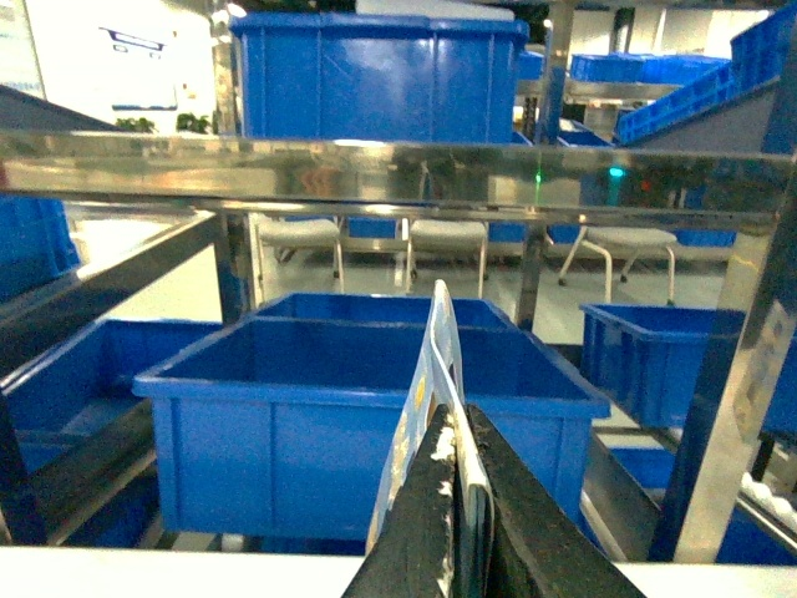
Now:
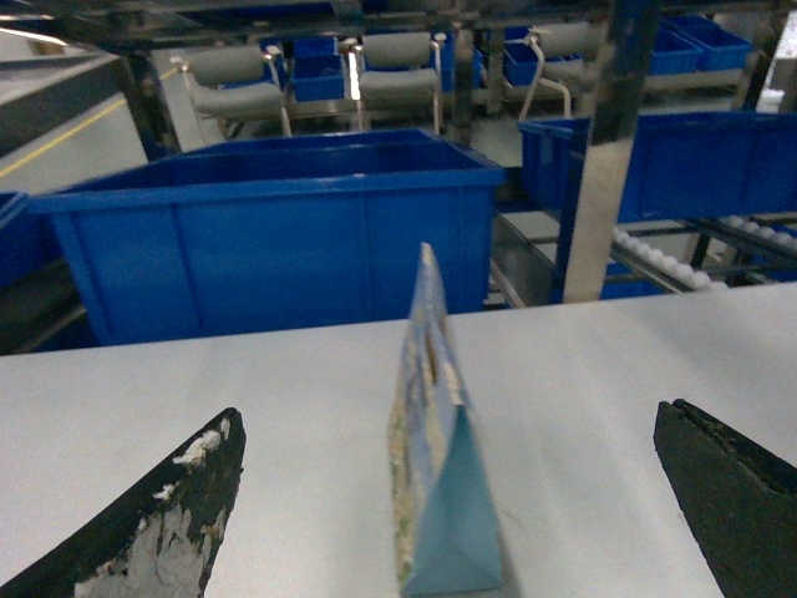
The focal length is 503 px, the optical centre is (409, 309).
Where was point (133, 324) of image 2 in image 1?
[203, 514]
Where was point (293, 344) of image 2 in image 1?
hidden
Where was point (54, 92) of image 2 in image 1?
[160, 248]
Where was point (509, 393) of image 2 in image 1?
out of view
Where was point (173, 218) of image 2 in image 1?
[271, 416]
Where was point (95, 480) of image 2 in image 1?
out of view
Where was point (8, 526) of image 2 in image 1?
out of view
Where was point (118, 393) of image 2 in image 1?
out of view
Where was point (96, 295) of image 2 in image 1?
[174, 481]
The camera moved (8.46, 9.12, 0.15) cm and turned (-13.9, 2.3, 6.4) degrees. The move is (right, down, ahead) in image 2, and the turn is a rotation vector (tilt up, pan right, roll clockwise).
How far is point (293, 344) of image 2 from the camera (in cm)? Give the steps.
Same point in image 1: hidden, so can't triangulate
Estimated depth ~ 46.6 cm
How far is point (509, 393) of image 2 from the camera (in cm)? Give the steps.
Same point in image 1: out of view, so can't triangulate
Estimated depth ~ 40.4 cm
